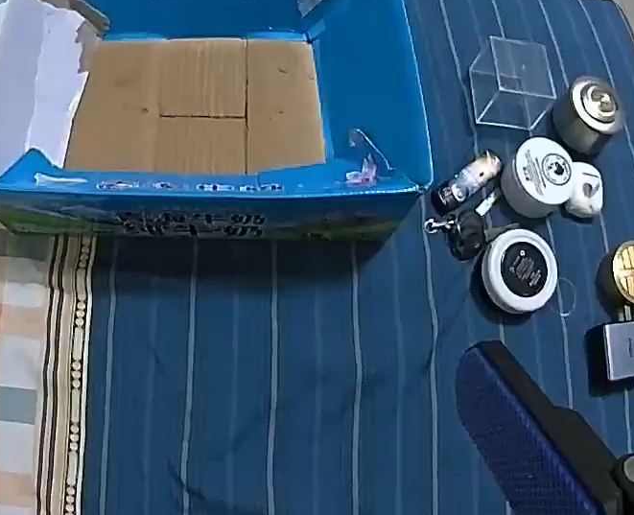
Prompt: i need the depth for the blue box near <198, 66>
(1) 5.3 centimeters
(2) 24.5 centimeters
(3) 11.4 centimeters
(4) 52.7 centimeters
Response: (4) 52.7 centimeters

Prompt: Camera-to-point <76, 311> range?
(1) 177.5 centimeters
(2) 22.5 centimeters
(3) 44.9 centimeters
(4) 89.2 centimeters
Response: (3) 44.9 centimeters

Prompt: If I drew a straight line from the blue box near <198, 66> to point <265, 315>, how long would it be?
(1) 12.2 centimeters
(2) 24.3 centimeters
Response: (2) 24.3 centimeters

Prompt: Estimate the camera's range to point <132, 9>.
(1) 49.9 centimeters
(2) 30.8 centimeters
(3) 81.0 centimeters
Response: (1) 49.9 centimeters

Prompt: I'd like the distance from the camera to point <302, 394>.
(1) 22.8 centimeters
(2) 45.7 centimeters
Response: (2) 45.7 centimeters

